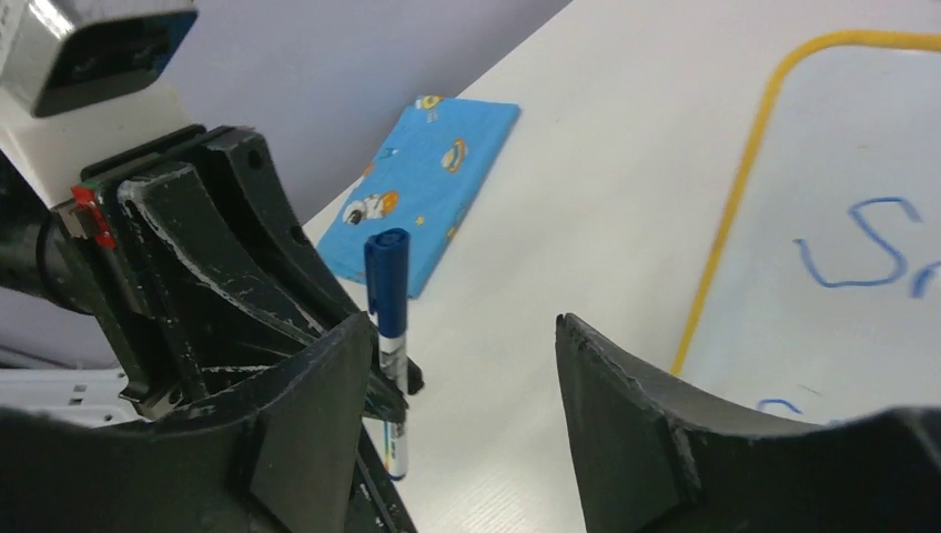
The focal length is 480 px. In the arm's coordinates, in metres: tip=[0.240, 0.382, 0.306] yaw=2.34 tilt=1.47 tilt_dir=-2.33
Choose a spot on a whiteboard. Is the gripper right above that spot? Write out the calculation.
Whiteboard: pixel (811, 343)
Where the gripper would land: (606, 477)
Offset right in the picture ≈ 0.132 m
Offset up in the picture ≈ 0.035 m
Picture right, in the arm's axes = (cos(yaw), sin(yaw)) = (cos(2.34), sin(2.34)) = (-0.696, 0.718)
Picture up, in the arm's axes = (-sin(yaw), cos(yaw)) = (-0.718, -0.696)
Move = offset right × picture right + offset up × picture up = 0.132 × (-0.696, 0.718) + 0.035 × (-0.718, -0.696) = (-0.117, 0.070) m
New position = tip + move = (0.240, 0.382) + (-0.117, 0.070) = (0.123, 0.452) m
Length of the move = √((-0.117)² + 0.070²) = 0.136 m
Lined up (within 0.02 m)? 0.136 ≥ 0.02, so no
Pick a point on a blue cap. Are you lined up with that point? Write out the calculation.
Blue cap: pixel (386, 244)
Where the gripper would land: (606, 477)
Offset right in the picture ≈ -0.017 m
Offset up in the picture ≈ 0.020 m
Picture right, in the arm's axes = (cos(yaw), sin(yaw)) = (cos(2.34), sin(2.34)) = (-0.696, 0.718)
Picture up, in the arm's axes = (-sin(yaw), cos(yaw)) = (-0.718, -0.696)
Move = offset right × picture right + offset up × picture up = -0.017 × (-0.696, 0.718) + 0.020 × (-0.718, -0.696) = (-0.003, -0.026) m
New position = tip + move = (0.240, 0.382) + (-0.003, -0.026) = (0.237, 0.356) m
Length of the move = √((-0.003)² + (-0.026)²) = 0.026 m
Lined up (within 0.02 m)? 0.026 ≥ 0.02, so no
